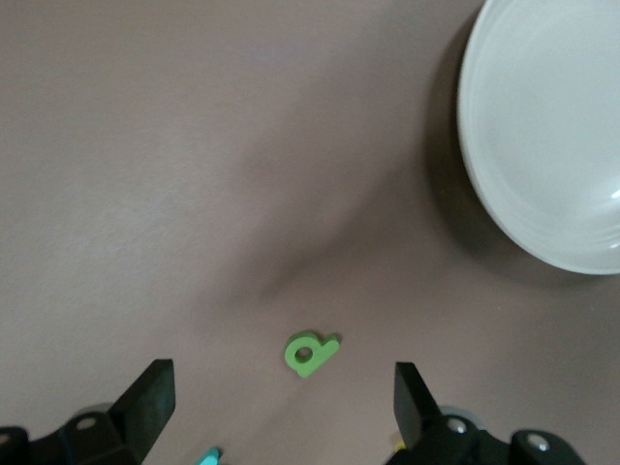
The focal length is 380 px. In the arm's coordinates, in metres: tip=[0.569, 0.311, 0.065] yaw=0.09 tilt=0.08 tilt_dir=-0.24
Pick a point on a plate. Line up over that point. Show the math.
Plate: pixel (539, 110)
Going straight down, the gripper lands at: (285, 312)
Gap right in the image ~ 0.155 m
Gap up in the image ~ 0.123 m
Image right, in the arm's axes = (cos(yaw), sin(yaw)) = (cos(0.09), sin(0.09)) = (0.996, 0.090)
Image up, in the arm's axes = (-sin(yaw), cos(yaw)) = (-0.090, 0.996)
Move = gap right * image right + gap up * image up = 0.155 * (0.996, 0.090) + 0.123 * (-0.090, 0.996) = (0.143, 0.136) m
New position = tip + move = (0.569, 0.311) + (0.143, 0.136) = (0.712, 0.447) m
Length of the move = sqrt(0.143**2 + 0.136**2) = 0.197 m
Lined up before the move (within 0.02 m)? 0.197 >= 0.02, so no
